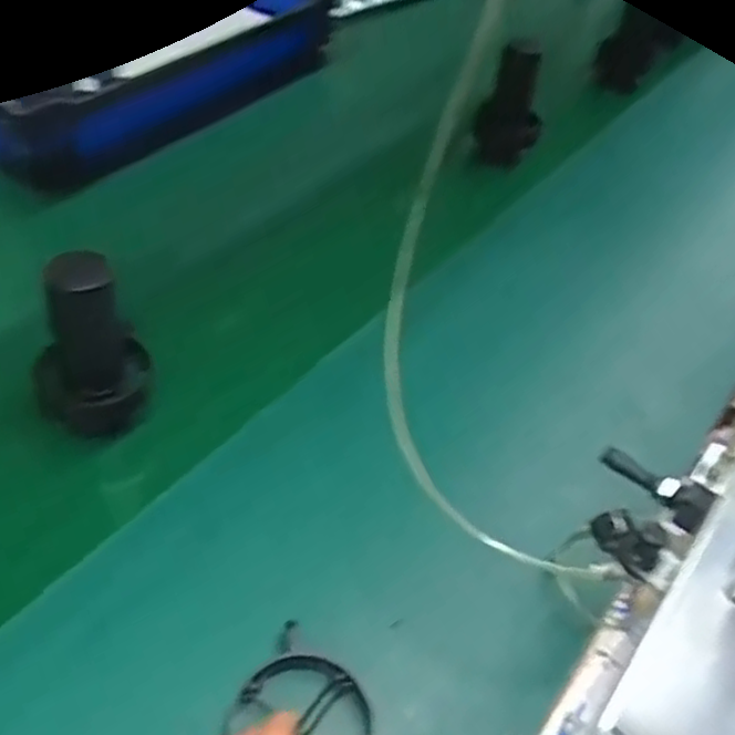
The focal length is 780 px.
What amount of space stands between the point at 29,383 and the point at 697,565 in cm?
56.1

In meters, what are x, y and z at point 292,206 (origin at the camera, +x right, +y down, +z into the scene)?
(-0.078, -0.168, 0.819)

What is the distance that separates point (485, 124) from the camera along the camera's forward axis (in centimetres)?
116.0

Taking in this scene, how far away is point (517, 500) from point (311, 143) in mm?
551

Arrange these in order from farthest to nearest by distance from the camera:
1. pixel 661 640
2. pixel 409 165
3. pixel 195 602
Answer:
pixel 409 165
pixel 195 602
pixel 661 640

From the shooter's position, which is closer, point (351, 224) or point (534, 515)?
point (351, 224)

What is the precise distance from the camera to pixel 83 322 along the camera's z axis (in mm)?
619

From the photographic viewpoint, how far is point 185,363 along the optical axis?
878 mm

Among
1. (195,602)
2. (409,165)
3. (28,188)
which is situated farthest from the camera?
(28,188)

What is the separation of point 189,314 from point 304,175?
20.1 centimetres

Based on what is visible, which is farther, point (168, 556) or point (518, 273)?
point (518, 273)

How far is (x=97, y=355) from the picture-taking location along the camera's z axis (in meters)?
0.63

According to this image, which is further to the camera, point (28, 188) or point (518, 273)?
point (518, 273)

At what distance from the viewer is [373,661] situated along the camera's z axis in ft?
1.97

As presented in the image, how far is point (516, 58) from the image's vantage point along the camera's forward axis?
1093 mm

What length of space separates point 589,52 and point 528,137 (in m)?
0.61

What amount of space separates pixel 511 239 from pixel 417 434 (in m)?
0.30

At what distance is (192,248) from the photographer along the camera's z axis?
866mm

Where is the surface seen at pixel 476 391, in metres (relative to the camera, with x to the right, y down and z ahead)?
(0.148, 0.032, 1.066)

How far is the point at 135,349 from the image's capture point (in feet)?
2.22

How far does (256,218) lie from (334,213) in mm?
96

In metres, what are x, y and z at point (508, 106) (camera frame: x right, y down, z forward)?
(0.204, -0.376, 1.130)

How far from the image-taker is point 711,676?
46.1 cm
